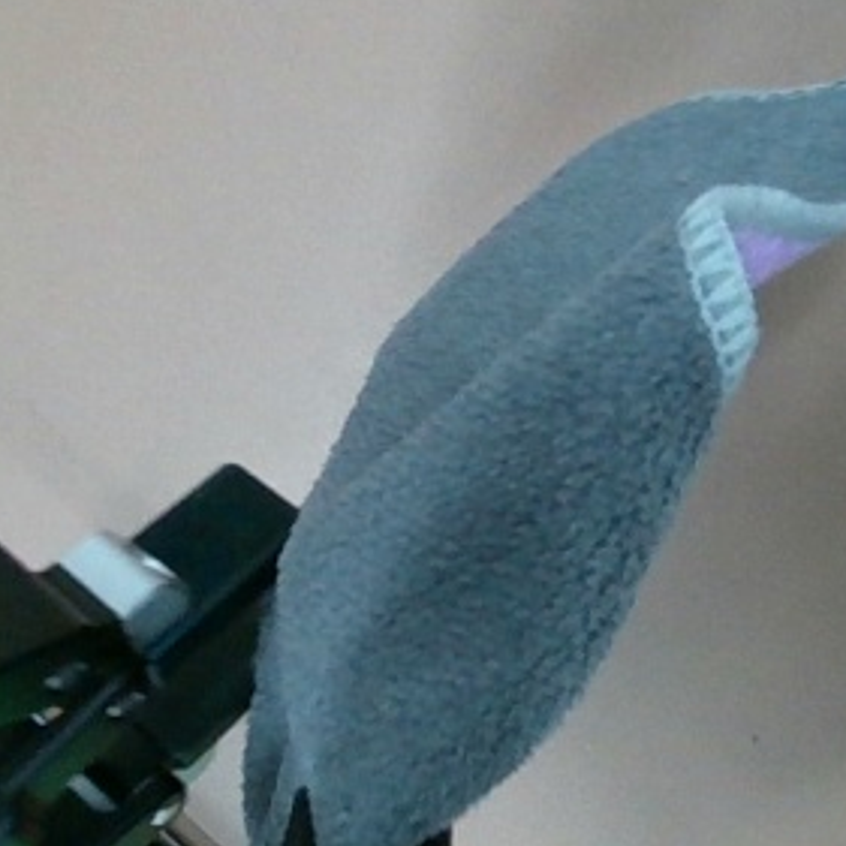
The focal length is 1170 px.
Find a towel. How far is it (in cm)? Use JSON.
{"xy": [489, 507], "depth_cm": 14.0}
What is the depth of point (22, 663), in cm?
19.8
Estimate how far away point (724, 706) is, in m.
0.394
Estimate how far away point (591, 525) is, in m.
0.138
